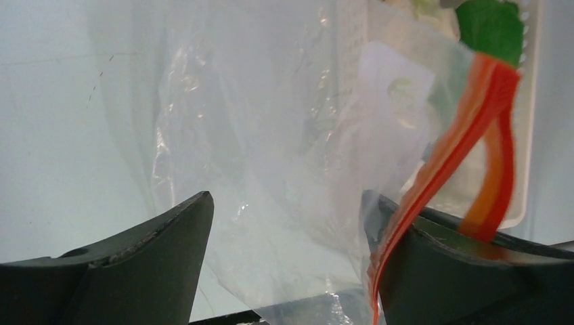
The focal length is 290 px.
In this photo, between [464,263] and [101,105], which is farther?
[101,105]

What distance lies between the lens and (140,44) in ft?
0.969

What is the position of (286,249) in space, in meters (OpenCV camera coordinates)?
(-0.003, 0.108, 0.362)

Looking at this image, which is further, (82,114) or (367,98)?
(367,98)

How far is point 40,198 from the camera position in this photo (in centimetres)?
29.2

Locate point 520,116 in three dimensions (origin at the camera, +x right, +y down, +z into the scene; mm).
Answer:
(266, -53, 330)

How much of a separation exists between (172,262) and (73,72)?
0.282 meters

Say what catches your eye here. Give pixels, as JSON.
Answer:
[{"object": "clear bag", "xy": [271, 169]}]

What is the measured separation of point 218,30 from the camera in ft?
1.021

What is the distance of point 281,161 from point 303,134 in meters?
0.042

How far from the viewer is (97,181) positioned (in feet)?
0.992

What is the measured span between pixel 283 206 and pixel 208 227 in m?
0.215

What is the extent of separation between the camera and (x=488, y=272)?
0.055 metres

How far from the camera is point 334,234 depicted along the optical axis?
0.367 metres

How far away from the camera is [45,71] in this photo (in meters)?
0.279

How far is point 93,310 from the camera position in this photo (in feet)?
0.201

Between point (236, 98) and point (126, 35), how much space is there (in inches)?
4.91
